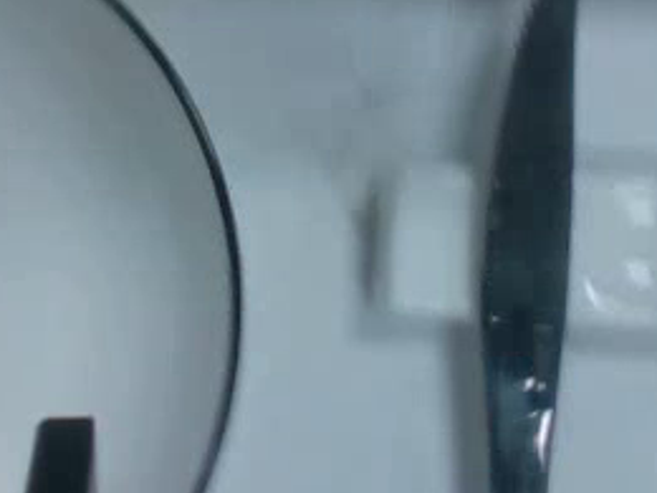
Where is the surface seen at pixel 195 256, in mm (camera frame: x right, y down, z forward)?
(-26, 2, 299)

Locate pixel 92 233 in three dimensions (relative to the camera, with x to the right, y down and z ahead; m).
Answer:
(-0.048, -0.002, 0.306)

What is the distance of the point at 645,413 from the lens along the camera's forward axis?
1.021ft

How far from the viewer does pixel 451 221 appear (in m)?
0.301

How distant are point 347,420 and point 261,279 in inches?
1.30

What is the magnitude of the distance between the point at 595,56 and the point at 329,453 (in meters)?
0.097

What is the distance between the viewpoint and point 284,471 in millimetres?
307

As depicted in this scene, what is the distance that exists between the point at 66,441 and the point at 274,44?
165 millimetres

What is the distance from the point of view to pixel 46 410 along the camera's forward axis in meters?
0.303

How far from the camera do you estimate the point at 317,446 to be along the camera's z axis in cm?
30.7

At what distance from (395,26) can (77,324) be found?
0.294 ft

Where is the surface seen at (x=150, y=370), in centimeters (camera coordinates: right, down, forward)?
(-3.5, 2.5, 30.1)

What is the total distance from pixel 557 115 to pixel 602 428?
62mm

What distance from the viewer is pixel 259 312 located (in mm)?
309

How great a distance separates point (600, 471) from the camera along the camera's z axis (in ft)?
1.017

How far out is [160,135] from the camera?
30.0 centimetres

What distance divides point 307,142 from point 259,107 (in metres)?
0.012

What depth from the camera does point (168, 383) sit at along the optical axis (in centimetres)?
29.9
